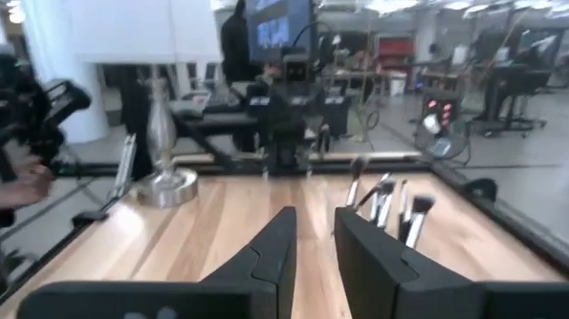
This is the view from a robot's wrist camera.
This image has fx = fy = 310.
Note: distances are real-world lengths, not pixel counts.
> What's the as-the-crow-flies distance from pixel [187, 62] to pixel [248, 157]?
A string stretched from pixel [187, 62] to pixel [248, 157] would measure 408 millimetres.
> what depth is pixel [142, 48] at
The camera is separated from pixel [142, 48] by 483 millimetres.
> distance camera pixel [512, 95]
Pixel [512, 95] is at a depth of 3960 millimetres.
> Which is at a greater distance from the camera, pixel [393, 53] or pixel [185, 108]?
Of pixel [393, 53] and pixel [185, 108], the one with the larger depth is pixel [393, 53].
